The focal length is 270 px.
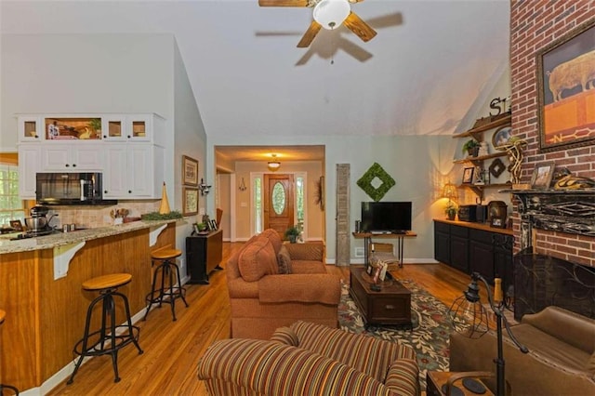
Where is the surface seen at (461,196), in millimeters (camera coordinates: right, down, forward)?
(3307, -28, 5488)

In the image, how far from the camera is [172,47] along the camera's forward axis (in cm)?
400

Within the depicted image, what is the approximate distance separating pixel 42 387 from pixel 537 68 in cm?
500

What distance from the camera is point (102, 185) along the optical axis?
12.8ft

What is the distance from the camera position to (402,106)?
4957 millimetres

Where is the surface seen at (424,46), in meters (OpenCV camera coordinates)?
(1.90, -2.26, 4.08)

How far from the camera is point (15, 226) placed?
4430 millimetres

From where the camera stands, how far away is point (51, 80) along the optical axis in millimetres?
4086

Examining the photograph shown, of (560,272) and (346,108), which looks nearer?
(560,272)

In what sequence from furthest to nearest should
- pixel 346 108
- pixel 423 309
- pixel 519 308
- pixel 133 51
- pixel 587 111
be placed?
pixel 346 108 → pixel 133 51 → pixel 423 309 → pixel 519 308 → pixel 587 111

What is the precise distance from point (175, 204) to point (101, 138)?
52.8 inches

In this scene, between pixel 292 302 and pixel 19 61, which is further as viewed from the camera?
pixel 19 61

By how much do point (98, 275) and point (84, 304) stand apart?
260 millimetres

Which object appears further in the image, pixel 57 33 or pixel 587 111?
pixel 57 33

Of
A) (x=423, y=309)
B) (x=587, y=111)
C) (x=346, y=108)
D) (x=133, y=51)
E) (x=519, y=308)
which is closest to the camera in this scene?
(x=587, y=111)

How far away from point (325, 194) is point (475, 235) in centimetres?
269

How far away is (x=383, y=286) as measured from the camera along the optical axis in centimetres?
296

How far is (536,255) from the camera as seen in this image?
2672 millimetres

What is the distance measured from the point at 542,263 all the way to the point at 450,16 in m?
3.31

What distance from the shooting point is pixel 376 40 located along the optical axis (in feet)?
13.1

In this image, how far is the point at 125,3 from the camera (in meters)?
3.55

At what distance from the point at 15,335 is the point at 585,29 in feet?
16.2

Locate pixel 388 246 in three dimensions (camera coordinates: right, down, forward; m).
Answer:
(1.48, 0.80, 4.44)
